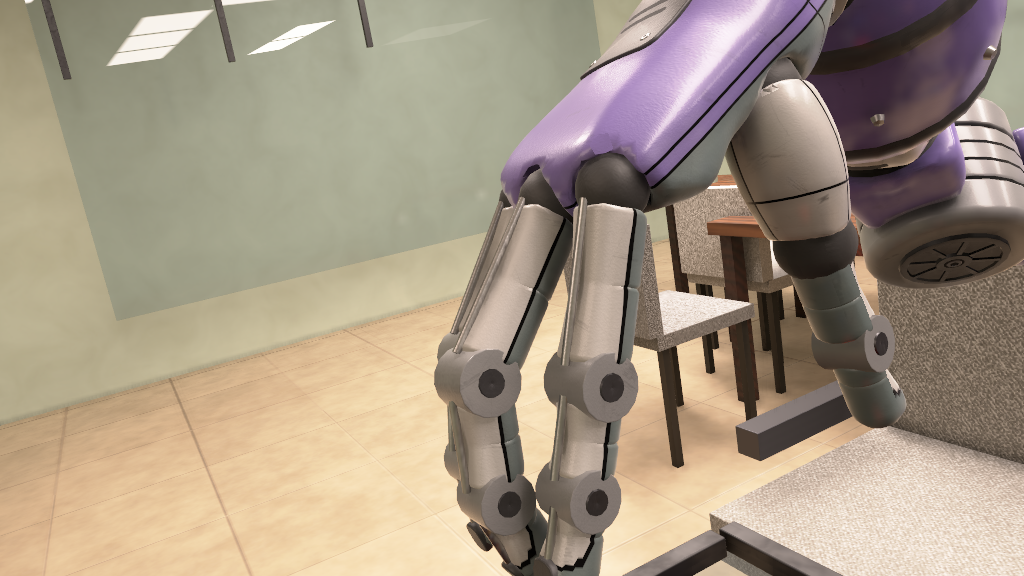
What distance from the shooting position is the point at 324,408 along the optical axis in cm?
381.8

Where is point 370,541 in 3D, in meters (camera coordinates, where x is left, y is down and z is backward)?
(0.459, 0.822, -2.431)

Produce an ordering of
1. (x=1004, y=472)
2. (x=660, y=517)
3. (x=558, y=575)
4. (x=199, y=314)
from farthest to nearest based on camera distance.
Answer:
(x=199, y=314), (x=660, y=517), (x=1004, y=472), (x=558, y=575)

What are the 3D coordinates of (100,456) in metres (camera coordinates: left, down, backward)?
(2.021, 0.828, -3.682)

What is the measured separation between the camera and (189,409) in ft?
13.78

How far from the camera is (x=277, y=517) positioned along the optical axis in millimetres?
2712

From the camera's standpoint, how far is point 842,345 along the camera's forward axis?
218mm

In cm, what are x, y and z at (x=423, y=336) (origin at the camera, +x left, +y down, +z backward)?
(57.9, 31.7, -490.7)

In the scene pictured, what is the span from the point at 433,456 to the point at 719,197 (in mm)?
1538

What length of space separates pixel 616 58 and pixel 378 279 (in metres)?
5.49

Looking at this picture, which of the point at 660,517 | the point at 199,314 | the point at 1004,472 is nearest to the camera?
the point at 1004,472

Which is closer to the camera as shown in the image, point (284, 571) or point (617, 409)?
point (617, 409)

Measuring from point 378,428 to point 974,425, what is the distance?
8.517ft

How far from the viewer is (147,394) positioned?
15.294 ft

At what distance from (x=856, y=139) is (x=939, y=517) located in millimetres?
991

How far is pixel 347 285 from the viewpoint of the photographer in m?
5.49

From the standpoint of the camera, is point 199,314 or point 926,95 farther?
point 199,314

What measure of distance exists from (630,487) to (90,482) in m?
2.46

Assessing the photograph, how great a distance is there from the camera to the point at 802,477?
1.27m

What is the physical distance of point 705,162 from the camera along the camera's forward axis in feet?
0.57

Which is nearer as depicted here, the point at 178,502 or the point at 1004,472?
the point at 1004,472

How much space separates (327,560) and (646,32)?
243.3 centimetres

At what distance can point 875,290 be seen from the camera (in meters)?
4.20
